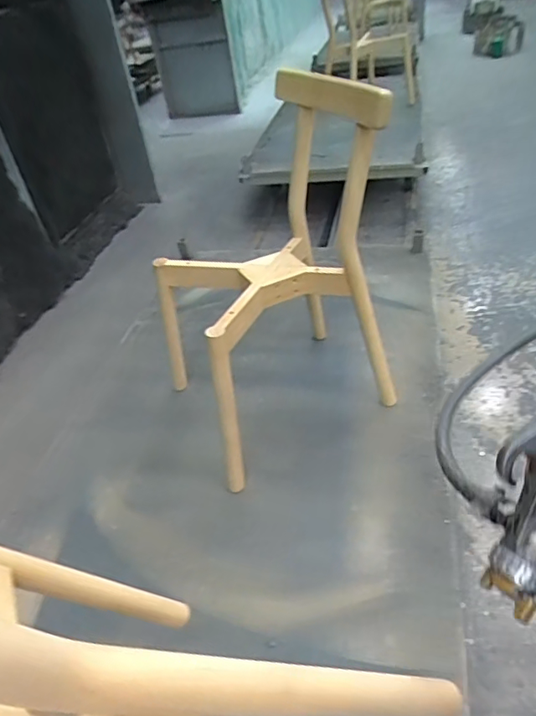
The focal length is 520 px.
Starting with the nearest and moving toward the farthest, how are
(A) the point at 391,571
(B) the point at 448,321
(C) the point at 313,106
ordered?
(A) the point at 391,571, (C) the point at 313,106, (B) the point at 448,321

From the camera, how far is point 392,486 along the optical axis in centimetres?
123.1

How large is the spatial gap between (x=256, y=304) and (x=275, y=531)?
0.502 meters

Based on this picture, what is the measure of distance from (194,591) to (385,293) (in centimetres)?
121.5

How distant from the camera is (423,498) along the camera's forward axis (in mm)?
1194

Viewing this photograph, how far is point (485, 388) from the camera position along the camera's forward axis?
6.789ft

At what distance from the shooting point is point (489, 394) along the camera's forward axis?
2033mm

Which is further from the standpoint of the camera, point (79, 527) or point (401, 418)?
point (401, 418)

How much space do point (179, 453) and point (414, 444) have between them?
0.606m

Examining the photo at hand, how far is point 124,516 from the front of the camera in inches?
47.80

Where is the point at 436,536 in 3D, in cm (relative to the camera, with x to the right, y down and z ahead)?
(36.3, 38.2, 111.5)

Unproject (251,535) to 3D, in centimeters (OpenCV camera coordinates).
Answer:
(-3.6, 39.0, 114.3)

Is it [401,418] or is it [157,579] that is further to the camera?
[401,418]

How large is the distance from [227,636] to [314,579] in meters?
0.202

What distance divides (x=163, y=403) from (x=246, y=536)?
649 mm

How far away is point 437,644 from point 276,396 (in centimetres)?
73.5

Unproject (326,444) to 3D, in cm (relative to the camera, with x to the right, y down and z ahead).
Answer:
(15.1, 22.5, 134.9)

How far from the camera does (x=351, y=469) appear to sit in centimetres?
128.1

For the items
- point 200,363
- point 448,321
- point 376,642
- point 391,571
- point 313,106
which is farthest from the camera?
point 448,321

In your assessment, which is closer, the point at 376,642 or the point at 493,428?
the point at 376,642

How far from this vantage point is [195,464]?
1.295 m

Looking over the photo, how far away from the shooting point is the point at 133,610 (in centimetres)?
82.1

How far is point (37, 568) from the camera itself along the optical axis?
2.289 ft
